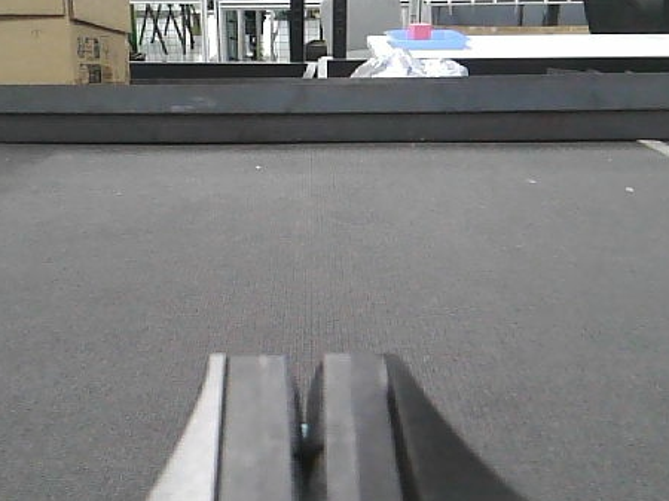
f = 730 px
Question: Work out how far pixel (469, 437) is from the camera's viewpoint.
Answer: 14.8 inches.

Question: How far is pixel (314, 348) from me, looking through this camera?
Answer: 17.9 inches.

Question: Please report the distance between the lens and pixel (338, 125).
Answer: 36.2 inches.

Question: Pixel (330, 216) — depth?
Answer: 26.7 inches.

Question: Estimate the camera's range to pixel (30, 339).
Answer: 18.3 inches.

Question: Is pixel (663, 158) out past 40 inches from the camera? (yes/no)
Answer: No.

Question: Give me the range from the camera to pixel (529, 306).
Answer: 20.1 inches.

